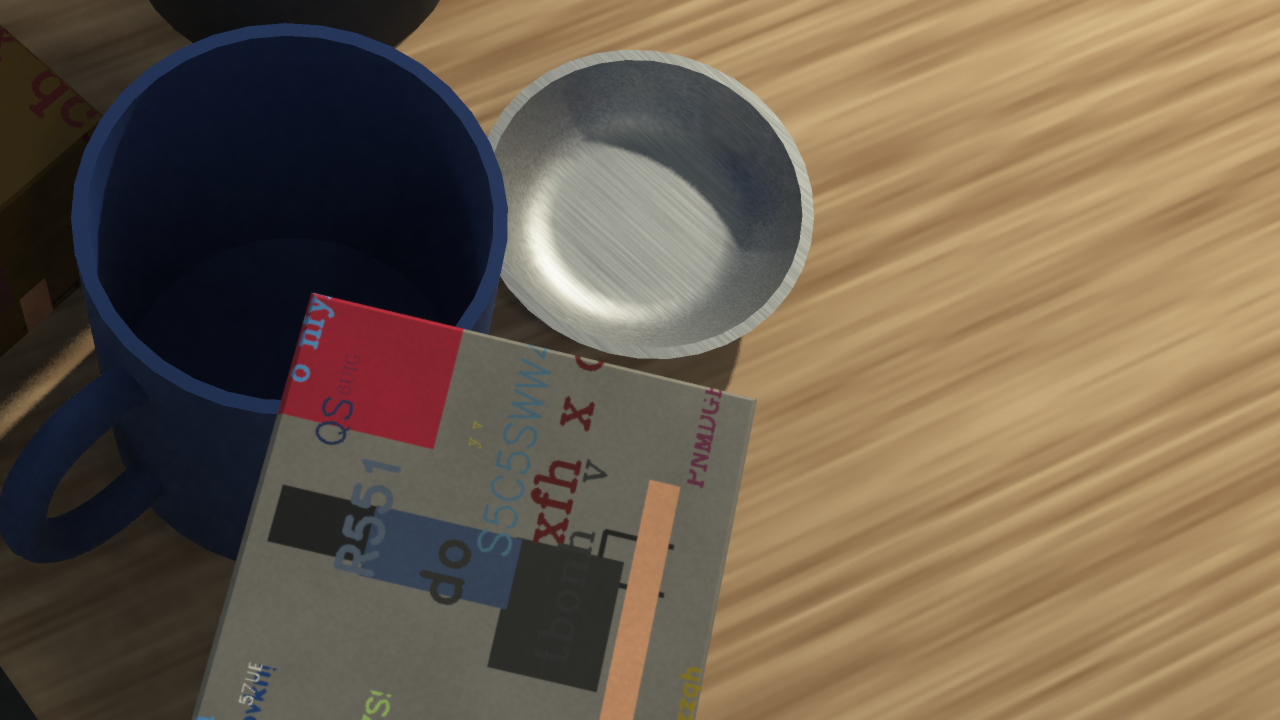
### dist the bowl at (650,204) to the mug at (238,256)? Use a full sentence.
The bowl at (650,204) and the mug at (238,256) are 11 cm apart.

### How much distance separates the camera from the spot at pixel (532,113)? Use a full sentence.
From the lens, the spot at pixel (532,113) is about 59 cm away.

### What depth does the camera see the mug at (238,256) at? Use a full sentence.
The mug at (238,256) has a depth from the camera of 57 cm.

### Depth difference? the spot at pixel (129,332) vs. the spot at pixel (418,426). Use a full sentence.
The spot at pixel (129,332) is more remote from the camera than the spot at pixel (418,426) by 12 cm.

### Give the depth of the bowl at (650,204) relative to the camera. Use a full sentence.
As far as I can tell, the bowl at (650,204) is 60 cm from the camera.

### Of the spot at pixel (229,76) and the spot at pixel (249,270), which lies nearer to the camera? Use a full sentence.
In the comparison between the spot at pixel (229,76) and the spot at pixel (249,270), the closer to the camera is the spot at pixel (229,76).

